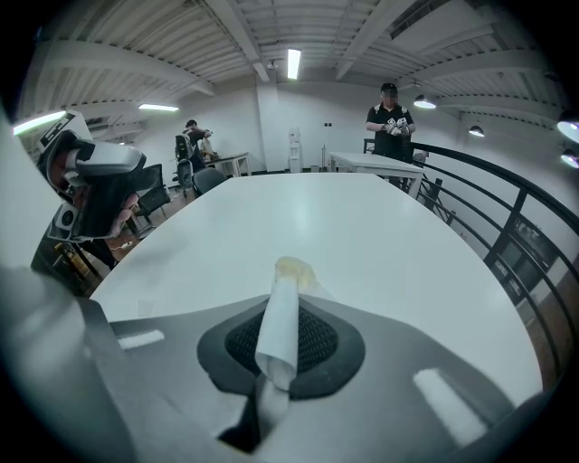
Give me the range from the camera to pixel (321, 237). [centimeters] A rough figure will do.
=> around 17 cm
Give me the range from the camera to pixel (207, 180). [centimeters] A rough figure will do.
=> around 82 cm
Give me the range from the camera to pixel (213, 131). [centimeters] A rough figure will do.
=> around 300 cm
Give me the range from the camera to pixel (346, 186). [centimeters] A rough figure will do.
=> around 33 cm
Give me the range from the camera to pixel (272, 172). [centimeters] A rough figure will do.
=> around 355 cm
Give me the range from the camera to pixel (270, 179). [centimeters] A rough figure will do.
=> around 43 cm
